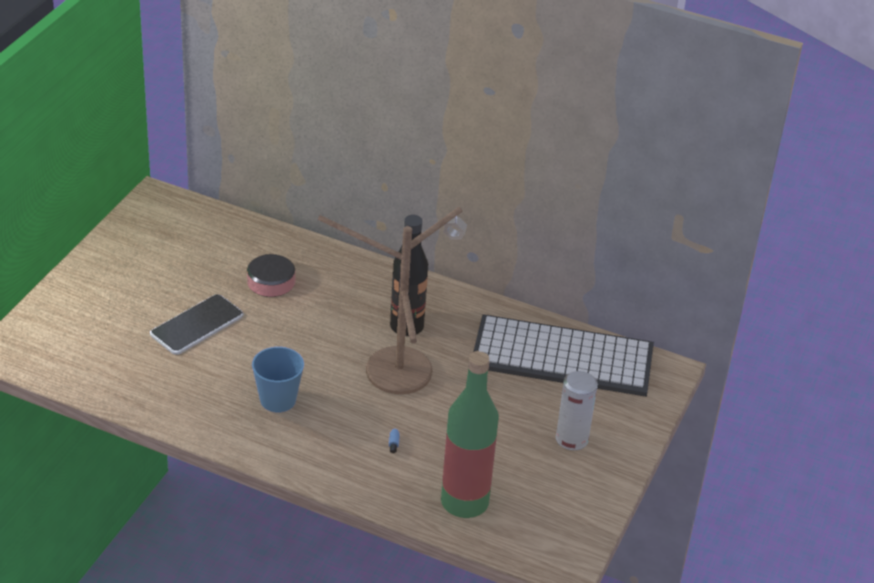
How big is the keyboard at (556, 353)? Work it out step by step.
Real size ≈ 29.9 cm
Edges: (476, 340), (650, 369)
Size in the image = √((650 - 476)² + (369 - 340)²) = 176 px
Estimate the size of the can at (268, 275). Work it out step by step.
Real size ≈ 8.2 cm
Edges: (247, 275), (294, 275)
Size in the image = 294 - 247 = 47 px
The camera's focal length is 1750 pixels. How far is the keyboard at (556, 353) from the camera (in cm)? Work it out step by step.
Distance = focal length · real size / size in the image = 1750 · 29.9 / 176 = 297.3 cm
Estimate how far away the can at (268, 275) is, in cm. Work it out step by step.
Distance = focal length · real size / size in the image = 1750 · 8.2 / 47 = 305.3 cm
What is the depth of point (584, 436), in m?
2.802
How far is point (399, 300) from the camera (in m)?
2.830
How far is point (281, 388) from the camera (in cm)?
280.1
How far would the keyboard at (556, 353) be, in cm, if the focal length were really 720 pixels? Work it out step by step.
Distance = focal length · real size / size in the image = 720 · 29.9 / 176 = 122.3 cm
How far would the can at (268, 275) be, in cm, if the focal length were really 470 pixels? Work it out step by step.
Distance = focal length · real size / size in the image = 470 · 8.2 / 47 = 82.0 cm
